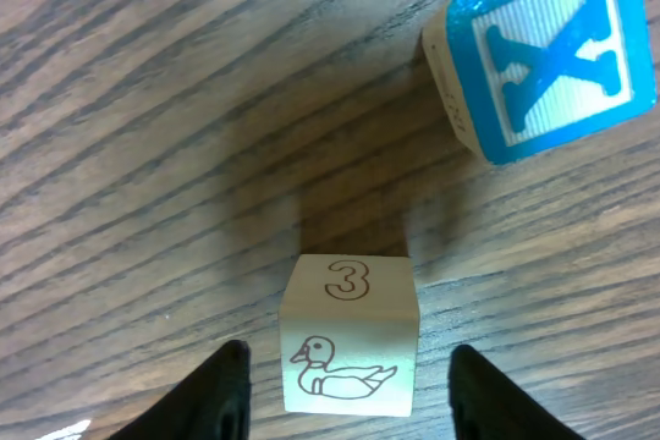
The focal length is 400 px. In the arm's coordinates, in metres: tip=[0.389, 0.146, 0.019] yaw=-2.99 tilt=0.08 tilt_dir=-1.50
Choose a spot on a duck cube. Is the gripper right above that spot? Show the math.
Duck cube: pixel (348, 336)
Where the gripper would land: (360, 363)
Gap right in the picture ≈ -0.002 m
Gap up in the picture ≈ 0.012 m
Picture right, in the arm's axes = (cos(yaw), sin(yaw)) = (cos(-2.99), sin(-2.99)) = (-0.989, -0.151)
Picture up, in the arm's axes = (-sin(yaw), cos(yaw)) = (0.151, -0.989)
Move = gap right × picture right + gap up × picture up = -0.002 × (-0.989, -0.151) + 0.012 × (0.151, -0.989) = (0.004, -0.012) m
New position = tip + move = (0.389, 0.146) + (0.004, -0.012) = (0.393, 0.134) m
Length of the move = √(0.004² + (-0.012)²) = 0.013 m
Lined up (within 0.02 m)? 0.013 < 0.02, so yes
